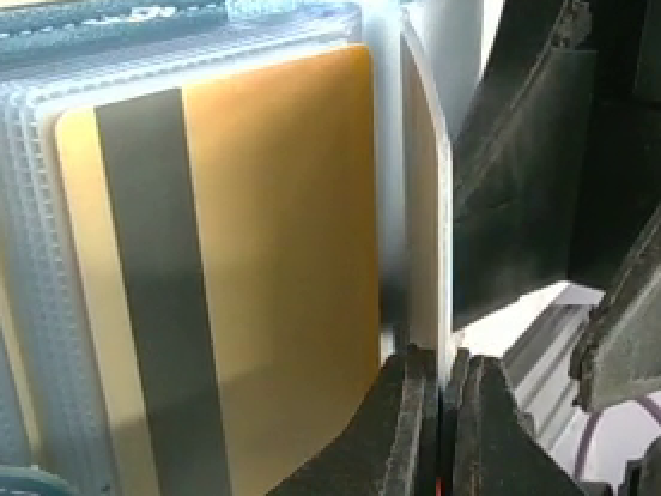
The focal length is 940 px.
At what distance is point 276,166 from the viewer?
0.15 meters

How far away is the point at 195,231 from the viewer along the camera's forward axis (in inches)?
5.54

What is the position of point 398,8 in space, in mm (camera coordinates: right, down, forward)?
(12, -41, 162)

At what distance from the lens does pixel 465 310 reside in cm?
21.0

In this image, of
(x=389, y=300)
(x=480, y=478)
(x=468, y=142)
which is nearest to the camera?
(x=480, y=478)

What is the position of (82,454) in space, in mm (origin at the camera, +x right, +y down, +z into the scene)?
(-35, 29, 141)

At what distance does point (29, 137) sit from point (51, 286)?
0.068ft

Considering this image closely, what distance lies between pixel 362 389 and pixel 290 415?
0.047 feet

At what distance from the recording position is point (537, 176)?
0.729ft

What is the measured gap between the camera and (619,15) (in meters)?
0.24

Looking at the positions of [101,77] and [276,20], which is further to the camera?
[276,20]

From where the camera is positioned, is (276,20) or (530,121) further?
(530,121)

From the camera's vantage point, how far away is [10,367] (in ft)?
0.44

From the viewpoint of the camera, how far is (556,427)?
0.63 meters

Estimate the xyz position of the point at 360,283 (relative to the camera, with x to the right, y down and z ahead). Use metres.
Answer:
(0.006, 0.006, 0.164)

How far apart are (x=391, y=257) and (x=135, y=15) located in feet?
0.19

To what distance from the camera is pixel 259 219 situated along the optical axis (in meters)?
0.15

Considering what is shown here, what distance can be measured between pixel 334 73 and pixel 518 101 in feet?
0.25

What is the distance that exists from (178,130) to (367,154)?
1.39 inches

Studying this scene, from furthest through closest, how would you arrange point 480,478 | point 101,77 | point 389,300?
1. point 389,300
2. point 101,77
3. point 480,478

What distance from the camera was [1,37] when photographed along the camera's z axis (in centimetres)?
13.1

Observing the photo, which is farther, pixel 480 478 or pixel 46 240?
pixel 46 240
